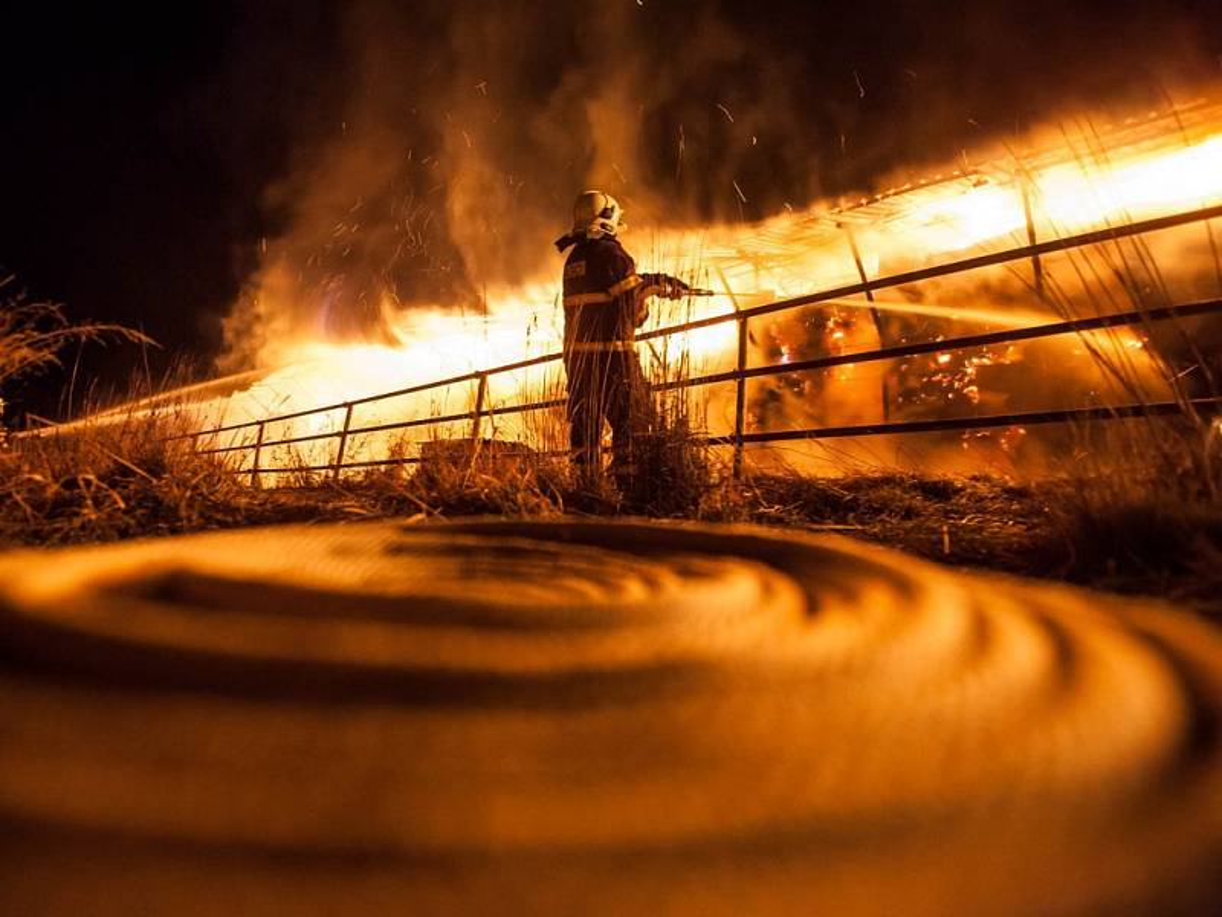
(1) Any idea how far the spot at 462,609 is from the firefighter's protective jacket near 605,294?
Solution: ~3.28 m.
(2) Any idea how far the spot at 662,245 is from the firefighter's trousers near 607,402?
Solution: ~1.01 m.
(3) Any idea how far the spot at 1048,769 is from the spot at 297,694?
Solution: ~1.54 m.
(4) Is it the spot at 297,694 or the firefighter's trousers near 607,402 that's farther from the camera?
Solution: The firefighter's trousers near 607,402.
